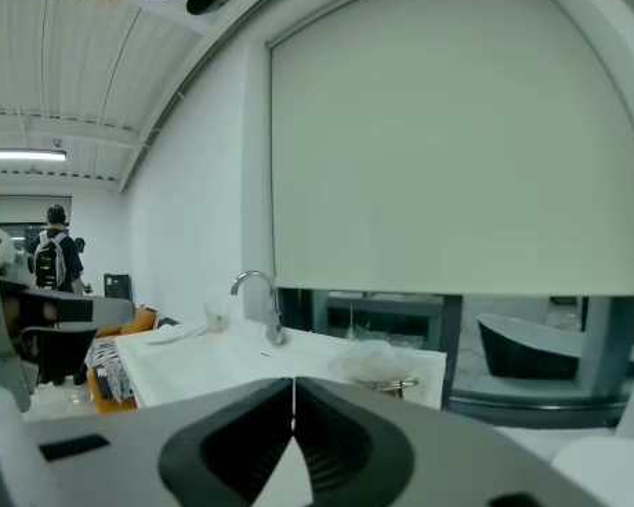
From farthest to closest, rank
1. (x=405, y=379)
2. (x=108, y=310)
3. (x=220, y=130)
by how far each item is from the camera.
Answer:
(x=220, y=130), (x=405, y=379), (x=108, y=310)

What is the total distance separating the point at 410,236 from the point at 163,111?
258.2 cm

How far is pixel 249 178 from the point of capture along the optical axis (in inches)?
36.93

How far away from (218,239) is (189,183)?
1.890 feet

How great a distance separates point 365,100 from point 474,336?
1.44 meters

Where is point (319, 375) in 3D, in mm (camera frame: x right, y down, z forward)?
(13, 318, 492)

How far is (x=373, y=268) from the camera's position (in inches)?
29.29

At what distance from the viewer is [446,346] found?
623mm

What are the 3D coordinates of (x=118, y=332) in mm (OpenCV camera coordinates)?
(-2058, 795, 1495)

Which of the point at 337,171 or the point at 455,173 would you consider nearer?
the point at 455,173

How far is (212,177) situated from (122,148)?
9.139ft

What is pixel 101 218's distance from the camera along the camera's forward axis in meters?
2.67

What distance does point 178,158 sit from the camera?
1360 mm

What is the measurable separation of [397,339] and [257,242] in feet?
2.70

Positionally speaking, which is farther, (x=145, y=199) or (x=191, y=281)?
(x=145, y=199)

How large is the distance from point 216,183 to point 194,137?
587 mm

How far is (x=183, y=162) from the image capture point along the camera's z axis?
130.3 centimetres

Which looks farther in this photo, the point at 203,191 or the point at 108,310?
the point at 203,191

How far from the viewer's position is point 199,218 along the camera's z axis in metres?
1.10

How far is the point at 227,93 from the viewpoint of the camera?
1019 mm

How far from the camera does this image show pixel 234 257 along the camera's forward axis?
35.63 inches

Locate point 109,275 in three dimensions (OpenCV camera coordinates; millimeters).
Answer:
(-3103, 276, 2230)

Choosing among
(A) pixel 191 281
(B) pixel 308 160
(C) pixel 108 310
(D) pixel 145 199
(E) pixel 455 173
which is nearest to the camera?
(C) pixel 108 310
